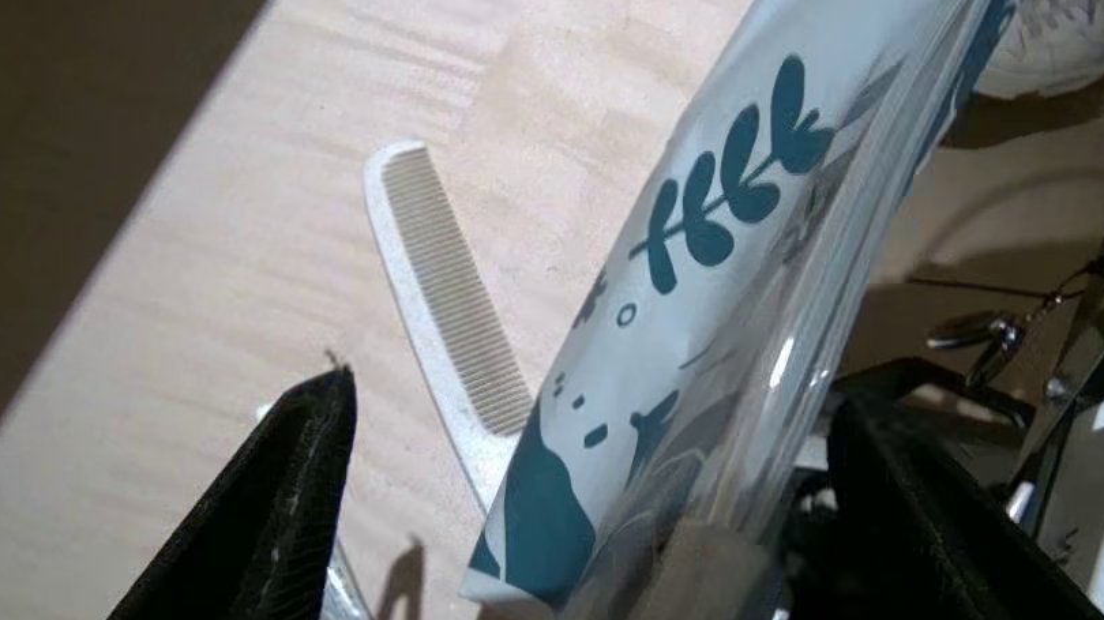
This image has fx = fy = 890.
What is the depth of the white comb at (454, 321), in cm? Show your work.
True size ≈ 2.7 cm
Endpoints: (409, 340), (493, 306)
Apparent size = √((493 − 409)² + (340 − 306)²) = 91 px
Depth = focal length × true size / apparent size = 890 × 2.7 / 91 = 26.4 cm
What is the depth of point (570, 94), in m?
0.288
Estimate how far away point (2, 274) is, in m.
0.269
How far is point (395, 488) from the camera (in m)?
0.258
